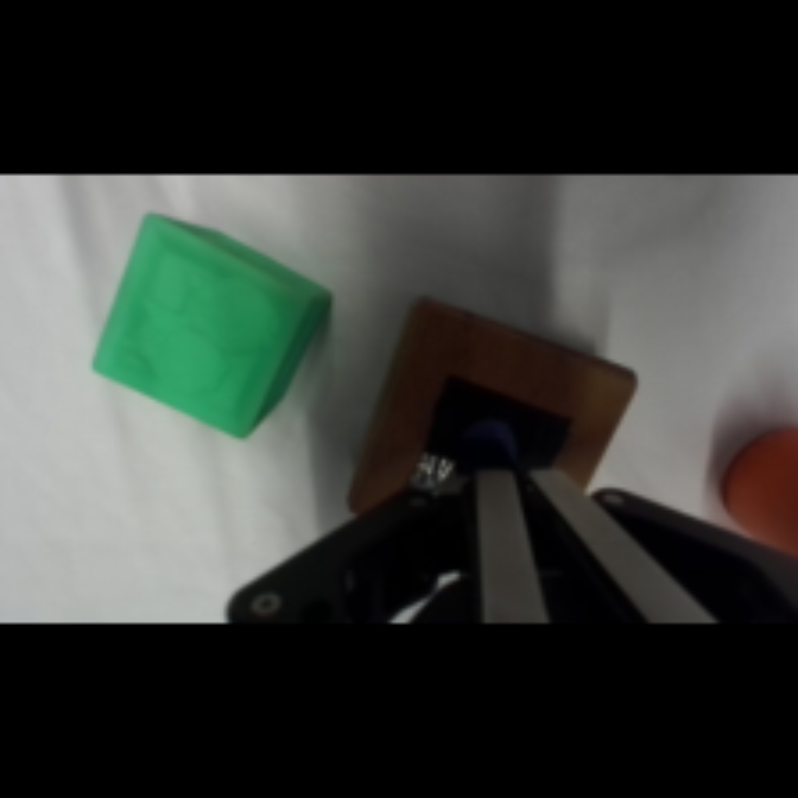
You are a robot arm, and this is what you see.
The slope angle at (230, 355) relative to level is 2 degrees.
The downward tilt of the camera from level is 76 degrees.
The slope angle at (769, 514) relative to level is 82 degrees.
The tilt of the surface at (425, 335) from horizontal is 5 degrees.
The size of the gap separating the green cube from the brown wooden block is 3 centimeters.
